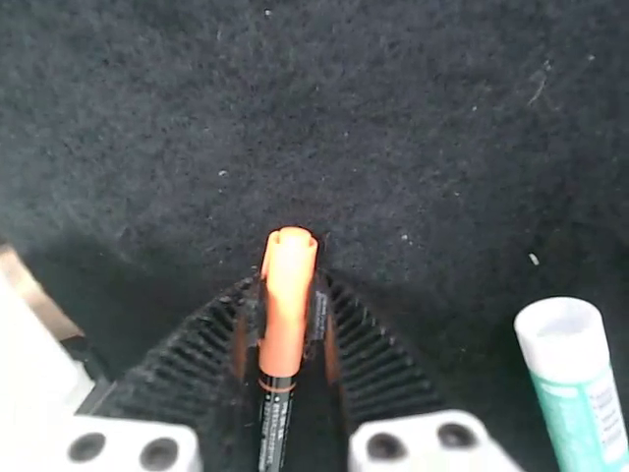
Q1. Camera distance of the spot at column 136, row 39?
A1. Depth: 0.104m.

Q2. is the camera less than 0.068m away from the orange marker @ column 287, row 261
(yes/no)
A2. No

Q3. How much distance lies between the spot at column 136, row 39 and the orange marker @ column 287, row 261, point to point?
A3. 0.064m or so.

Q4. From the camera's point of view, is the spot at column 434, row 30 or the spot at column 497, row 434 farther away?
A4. I think the spot at column 497, row 434.

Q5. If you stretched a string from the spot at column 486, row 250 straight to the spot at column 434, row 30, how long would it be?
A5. approx 0.056m

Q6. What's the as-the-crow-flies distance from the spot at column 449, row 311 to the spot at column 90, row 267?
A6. It comes to 0.102m.

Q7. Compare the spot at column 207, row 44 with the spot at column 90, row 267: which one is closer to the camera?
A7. the spot at column 207, row 44

